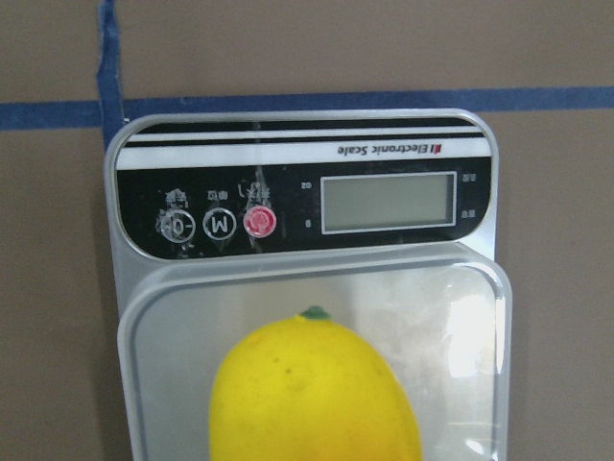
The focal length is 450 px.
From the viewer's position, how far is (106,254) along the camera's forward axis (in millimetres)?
162

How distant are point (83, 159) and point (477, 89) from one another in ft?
0.50

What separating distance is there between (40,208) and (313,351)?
0.354ft

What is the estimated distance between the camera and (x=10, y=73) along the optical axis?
5.97 inches

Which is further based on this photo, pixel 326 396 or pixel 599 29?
pixel 599 29

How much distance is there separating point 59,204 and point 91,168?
1.7 centimetres

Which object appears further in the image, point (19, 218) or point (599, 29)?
point (599, 29)

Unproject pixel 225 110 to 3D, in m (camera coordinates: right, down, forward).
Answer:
(-0.030, -0.044, 0.162)

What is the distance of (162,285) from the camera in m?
0.15

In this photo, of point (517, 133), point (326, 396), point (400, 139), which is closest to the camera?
point (326, 396)

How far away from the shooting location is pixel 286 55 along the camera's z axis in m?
0.16

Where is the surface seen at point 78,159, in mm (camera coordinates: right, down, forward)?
(-81, -26, 157)

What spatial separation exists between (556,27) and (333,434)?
0.18 metres

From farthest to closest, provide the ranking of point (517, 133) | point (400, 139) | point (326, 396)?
point (517, 133) → point (400, 139) → point (326, 396)

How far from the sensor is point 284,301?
15.2 cm

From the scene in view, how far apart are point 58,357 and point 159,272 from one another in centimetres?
5.8

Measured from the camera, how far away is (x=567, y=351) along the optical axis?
0.20 meters

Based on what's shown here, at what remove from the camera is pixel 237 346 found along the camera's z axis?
0.15 m

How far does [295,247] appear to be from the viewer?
154 millimetres

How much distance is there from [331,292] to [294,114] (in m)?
0.06

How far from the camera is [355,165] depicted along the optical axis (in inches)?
6.08

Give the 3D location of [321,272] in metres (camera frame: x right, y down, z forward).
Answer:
(0.005, 0.014, 0.153)
